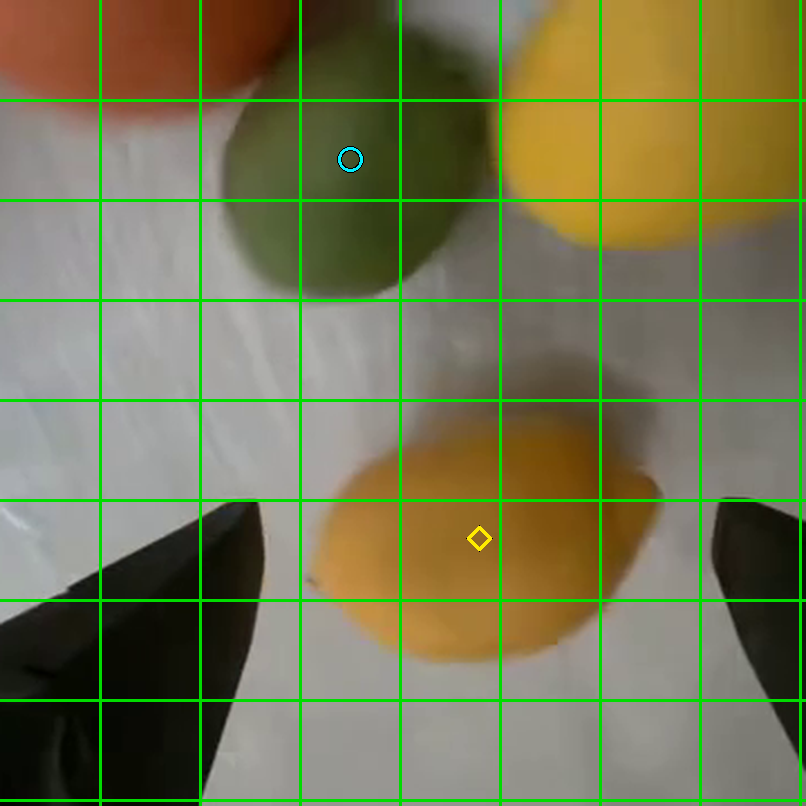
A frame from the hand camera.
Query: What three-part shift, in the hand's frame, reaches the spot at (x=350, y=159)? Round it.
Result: left: 0.02 m; up: 0.05 m; forward: 0.03 m
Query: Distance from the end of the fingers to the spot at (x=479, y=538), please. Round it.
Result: ~0.02 m
